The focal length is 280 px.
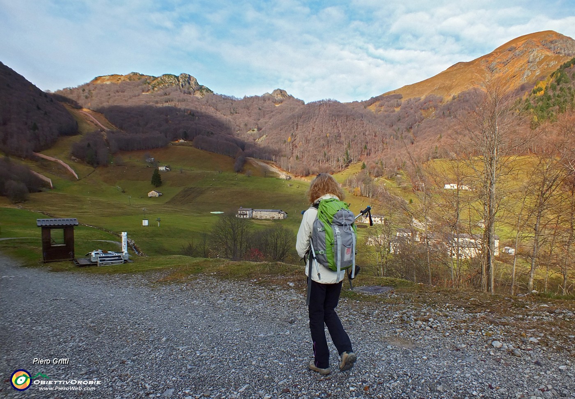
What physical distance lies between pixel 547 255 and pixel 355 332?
11.1m

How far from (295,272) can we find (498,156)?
914 centimetres

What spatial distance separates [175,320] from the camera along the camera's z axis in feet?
21.0

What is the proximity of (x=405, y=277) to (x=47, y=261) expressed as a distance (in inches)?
945

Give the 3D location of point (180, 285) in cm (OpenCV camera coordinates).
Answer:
(-375, 301, 970)

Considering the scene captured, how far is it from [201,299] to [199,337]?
2.73 metres

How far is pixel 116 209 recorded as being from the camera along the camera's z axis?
68.1 m

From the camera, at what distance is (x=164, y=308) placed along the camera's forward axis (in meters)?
7.39

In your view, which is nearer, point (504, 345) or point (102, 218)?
point (504, 345)

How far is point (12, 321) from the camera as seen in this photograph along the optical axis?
265 inches

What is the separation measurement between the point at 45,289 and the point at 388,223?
64.2 ft

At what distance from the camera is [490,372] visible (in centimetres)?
388

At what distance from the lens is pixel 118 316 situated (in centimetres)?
680

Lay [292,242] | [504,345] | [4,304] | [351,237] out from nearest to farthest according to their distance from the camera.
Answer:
[351,237] → [504,345] → [4,304] → [292,242]

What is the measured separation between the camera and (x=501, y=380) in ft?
12.1

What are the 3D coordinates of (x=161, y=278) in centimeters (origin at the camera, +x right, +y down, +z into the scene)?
(-506, 317, 1110)

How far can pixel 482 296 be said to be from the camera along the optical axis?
6.88 m

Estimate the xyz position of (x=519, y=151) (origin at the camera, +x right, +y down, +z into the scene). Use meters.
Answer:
(9.37, -1.92, 11.20)

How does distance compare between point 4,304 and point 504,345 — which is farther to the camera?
point 4,304

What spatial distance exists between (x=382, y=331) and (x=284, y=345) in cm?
194

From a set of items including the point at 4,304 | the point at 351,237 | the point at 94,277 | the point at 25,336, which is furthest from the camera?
the point at 94,277

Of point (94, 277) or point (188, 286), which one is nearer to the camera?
point (188, 286)

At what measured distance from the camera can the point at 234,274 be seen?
1057 centimetres
